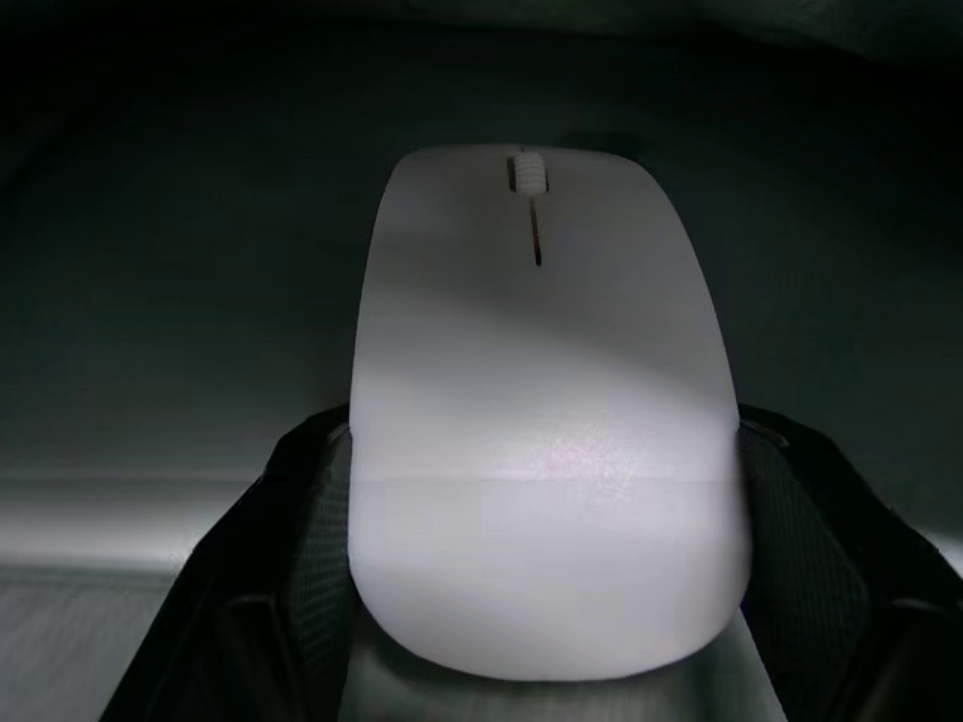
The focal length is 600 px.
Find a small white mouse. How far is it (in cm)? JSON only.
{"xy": [549, 530], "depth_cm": 7.5}
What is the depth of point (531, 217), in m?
0.103
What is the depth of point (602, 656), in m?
0.074
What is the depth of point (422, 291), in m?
0.091
